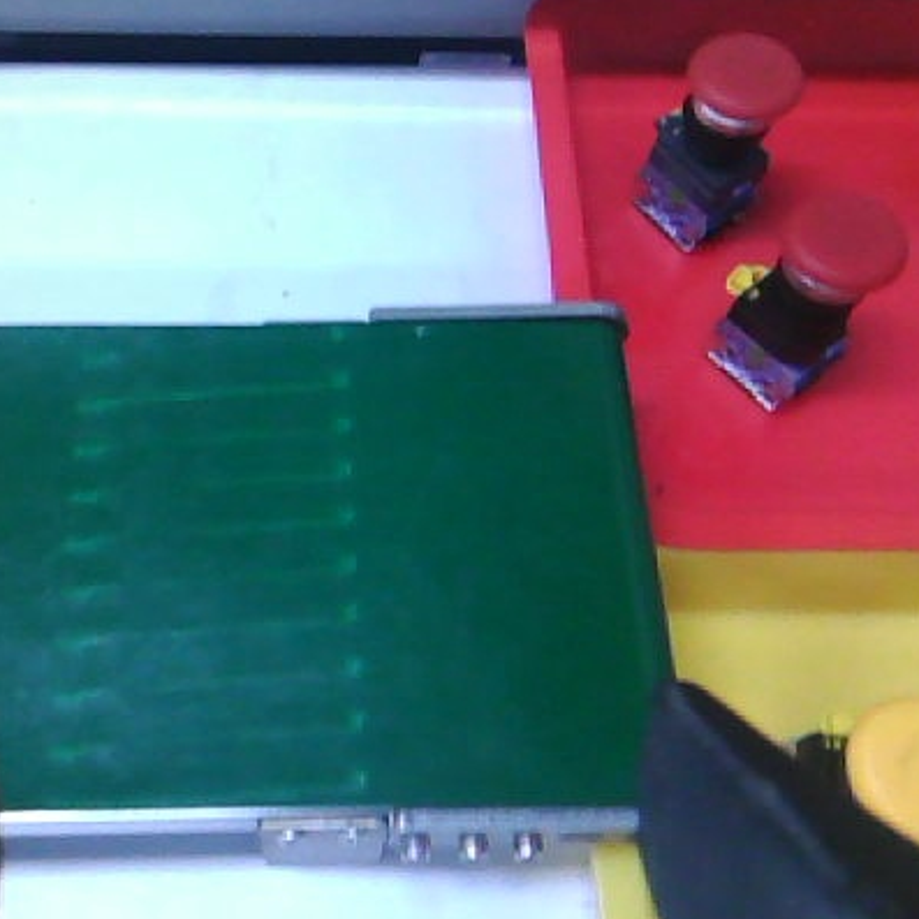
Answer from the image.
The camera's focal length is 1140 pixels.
For the red button at pixel [744, 75], the width is thirty-eight millimetres.
